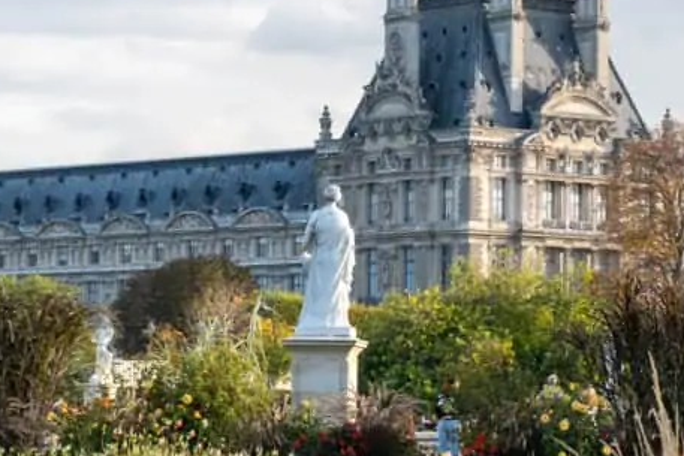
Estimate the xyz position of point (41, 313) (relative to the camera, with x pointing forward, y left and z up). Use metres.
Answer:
(25.46, 3.51, -1.00)

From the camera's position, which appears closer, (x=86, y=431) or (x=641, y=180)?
(x=86, y=431)

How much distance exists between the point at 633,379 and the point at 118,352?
5763 cm

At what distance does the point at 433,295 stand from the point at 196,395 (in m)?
29.3

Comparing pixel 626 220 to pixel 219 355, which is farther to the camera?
pixel 626 220

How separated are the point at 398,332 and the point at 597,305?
2622 cm

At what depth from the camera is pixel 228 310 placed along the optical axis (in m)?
57.6

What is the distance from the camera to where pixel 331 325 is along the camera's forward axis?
2745 centimetres

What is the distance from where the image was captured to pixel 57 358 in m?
25.5

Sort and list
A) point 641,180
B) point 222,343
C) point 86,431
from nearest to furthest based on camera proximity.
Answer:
point 86,431, point 222,343, point 641,180

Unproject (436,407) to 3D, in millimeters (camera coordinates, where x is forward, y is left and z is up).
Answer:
(37055, -1614, -3076)

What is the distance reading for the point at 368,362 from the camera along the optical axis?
4986 centimetres

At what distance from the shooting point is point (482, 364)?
30.0 meters

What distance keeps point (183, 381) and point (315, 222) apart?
2.80 meters

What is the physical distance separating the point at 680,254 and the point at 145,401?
39855 mm

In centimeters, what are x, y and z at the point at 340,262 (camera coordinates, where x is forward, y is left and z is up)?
(2731, 2, -43)

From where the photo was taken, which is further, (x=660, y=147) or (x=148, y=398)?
(x=660, y=147)

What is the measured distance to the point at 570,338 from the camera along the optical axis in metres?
24.5

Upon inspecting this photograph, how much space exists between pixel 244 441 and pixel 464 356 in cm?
1249

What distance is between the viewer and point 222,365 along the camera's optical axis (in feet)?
86.3

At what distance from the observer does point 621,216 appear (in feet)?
219

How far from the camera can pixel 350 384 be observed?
27238 mm

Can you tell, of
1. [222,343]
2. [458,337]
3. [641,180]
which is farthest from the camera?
[641,180]
